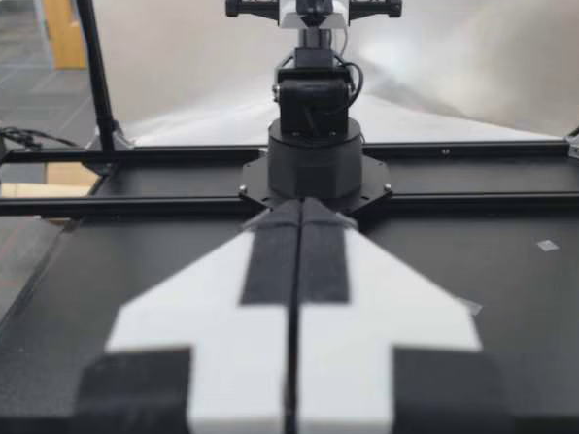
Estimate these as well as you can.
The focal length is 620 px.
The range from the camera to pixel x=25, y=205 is 0.844 meters.
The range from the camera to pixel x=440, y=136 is 1.087 meters.
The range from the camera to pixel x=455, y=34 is 1.104 meters.
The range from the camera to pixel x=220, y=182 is 0.931 meters.
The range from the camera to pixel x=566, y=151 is 0.988 meters.
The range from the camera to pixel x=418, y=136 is 1.090 meters.
